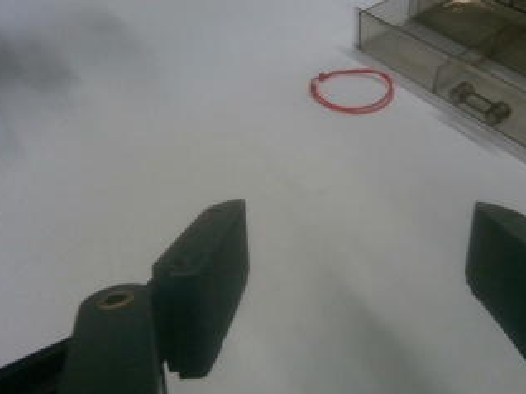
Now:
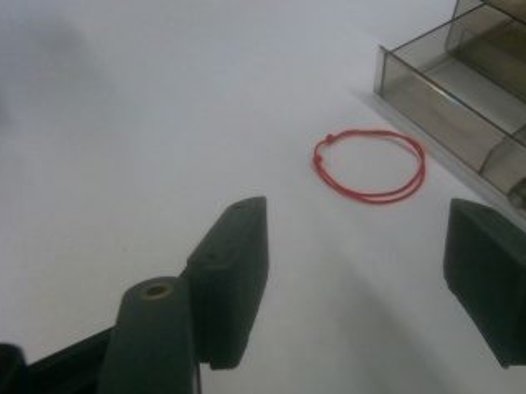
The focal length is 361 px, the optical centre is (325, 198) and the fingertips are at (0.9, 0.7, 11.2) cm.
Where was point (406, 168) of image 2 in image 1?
[380, 91]
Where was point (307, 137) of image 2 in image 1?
[304, 76]
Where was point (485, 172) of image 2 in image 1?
[437, 91]
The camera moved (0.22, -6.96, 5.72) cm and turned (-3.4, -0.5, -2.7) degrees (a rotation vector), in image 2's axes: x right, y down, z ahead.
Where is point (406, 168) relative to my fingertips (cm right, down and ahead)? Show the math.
Match in image 1: (380, 91)
Lens distortion: small
Without the rotation = (380, 91) rotated by (3.4, 0.5, 2.7) degrees = (390, 70)
Disparity in y = 70 - 168 = -98 px
Pixels from centre = 70 - 198 = -128 px
Depth = (focal length * move down - pixels from centre * move ahead) / disparity = (361 * (-6.96) - (-128) * 5.72) / (-98) = (-2512.56 - (-732.16)) / (-98) = -1780.4 / (-98) = 18.2 cm
Right of the camera = (x - centre x) * depth / focal length = (406 - 325) * 18.2 / 361 = 4.1 cm
Down from the camera = (y - centre y) * depth / focal length = (168 - 198) * 18.2 / 361 = -1.5 cm
Offset = (right, down, depth) - fingertips = (4.1, -1.5, 18.2) - (0.9, 0.7, 11.2) = (3.2, -2.2, 7.0) cm
Between the fingers? no
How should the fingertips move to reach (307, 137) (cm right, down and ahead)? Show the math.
Match in image 1: (304, 76)
Lens distortion: small
Without the rotation = (304, 76) rotated by (3.4, 0.5, 2.7) degrees = (313, 51)
Disparity in y = 51 - 137 = -86 px
Pixels from centre = 51 - 198 = -147 px
Depth = (focal length * move down - pixels from centre * move ahead) / disparity = (361 * (-6.96) - (-147) * 5.72) / (-86) = (-2512.56 - (-840.84)) / (-86) = -1671.72 / (-86) = 19.4 cm
Right of the camera = (x - centre x) * depth / focal length = (307 - 325) * 19.4 / 361 = -1.0 cm
Down from the camera = (y - centre y) * depth / focal length = (137 - 198) * 19.4 / 361 = -3.3 cm
Offset = (right, down, depth) - fingertips = (-1.0, -3.3, 19.4) - (0.9, 0.7, 11.2) = (-1.9, -4.0, 8.2) cm
Between the fingers? no
